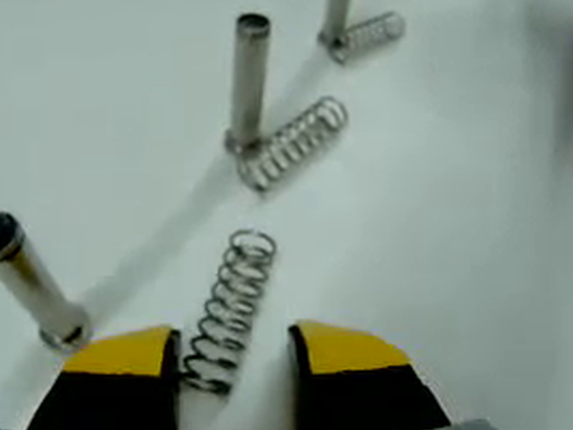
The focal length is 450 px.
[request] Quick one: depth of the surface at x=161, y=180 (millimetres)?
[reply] About 165 millimetres.
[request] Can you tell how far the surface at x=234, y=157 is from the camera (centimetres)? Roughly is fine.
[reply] About 18 centimetres.
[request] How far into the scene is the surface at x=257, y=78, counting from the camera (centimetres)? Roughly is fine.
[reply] About 15 centimetres.
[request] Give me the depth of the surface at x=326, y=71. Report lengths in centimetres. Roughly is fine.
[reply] About 22 centimetres.
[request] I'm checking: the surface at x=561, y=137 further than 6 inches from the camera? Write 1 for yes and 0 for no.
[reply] 1
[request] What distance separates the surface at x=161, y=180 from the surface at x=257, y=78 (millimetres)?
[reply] About 53 millimetres.
